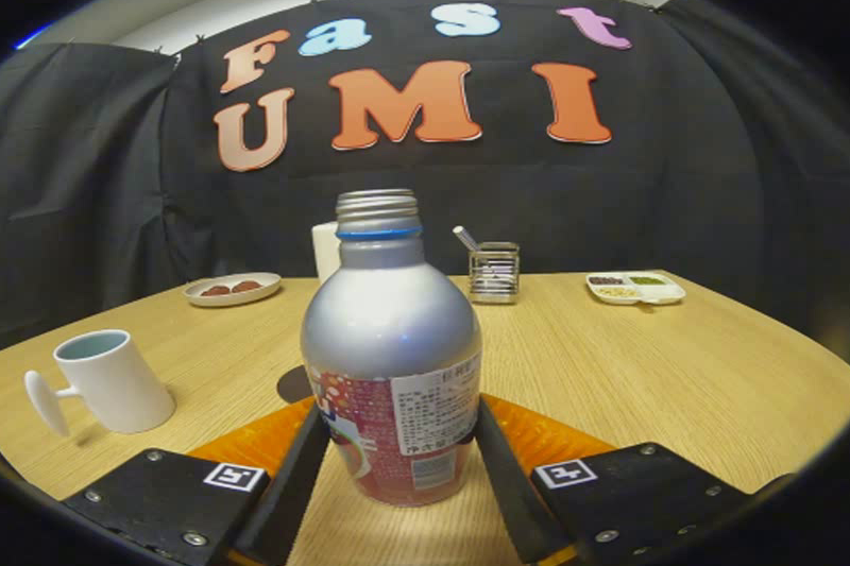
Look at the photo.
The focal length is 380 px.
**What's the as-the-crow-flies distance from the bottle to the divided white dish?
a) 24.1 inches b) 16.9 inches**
b

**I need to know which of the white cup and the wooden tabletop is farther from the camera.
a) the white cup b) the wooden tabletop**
b

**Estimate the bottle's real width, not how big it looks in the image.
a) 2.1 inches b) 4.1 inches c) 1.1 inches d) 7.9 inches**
a

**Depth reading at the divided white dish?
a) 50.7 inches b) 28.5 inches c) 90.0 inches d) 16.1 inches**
d

